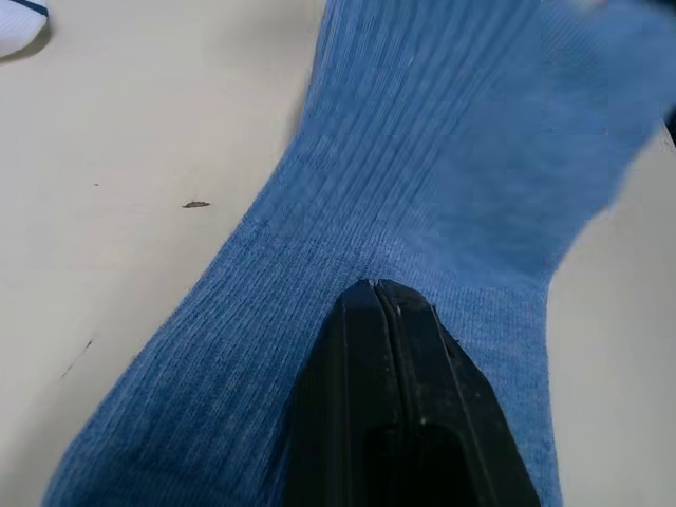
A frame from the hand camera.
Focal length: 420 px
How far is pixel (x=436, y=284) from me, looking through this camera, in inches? 4.0 in
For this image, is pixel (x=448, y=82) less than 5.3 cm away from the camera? Nope
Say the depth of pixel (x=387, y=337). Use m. 0.069 m
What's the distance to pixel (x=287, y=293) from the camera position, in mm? 90 mm
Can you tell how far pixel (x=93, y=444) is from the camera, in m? 0.068 m
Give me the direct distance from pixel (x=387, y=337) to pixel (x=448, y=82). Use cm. 7.8 cm
